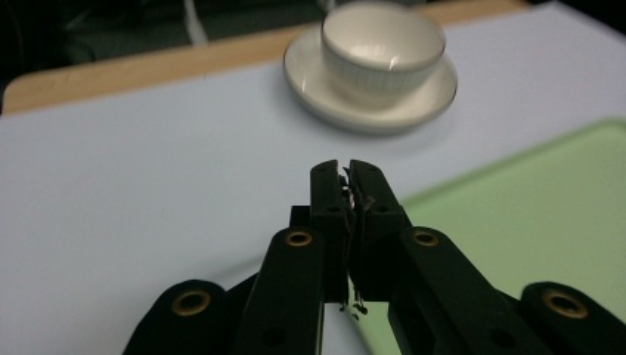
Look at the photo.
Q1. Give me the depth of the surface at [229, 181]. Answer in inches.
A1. Its depth is about 10.6 in.

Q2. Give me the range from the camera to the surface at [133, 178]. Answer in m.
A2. It's 0.265 m away.

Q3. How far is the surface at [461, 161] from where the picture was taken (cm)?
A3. Close to 30.4 cm.

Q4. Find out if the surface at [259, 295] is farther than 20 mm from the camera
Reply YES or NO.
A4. YES

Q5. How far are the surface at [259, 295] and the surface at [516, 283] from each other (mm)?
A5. Looks like 241 mm.

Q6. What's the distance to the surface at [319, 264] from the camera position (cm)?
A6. Approximately 6.4 cm.

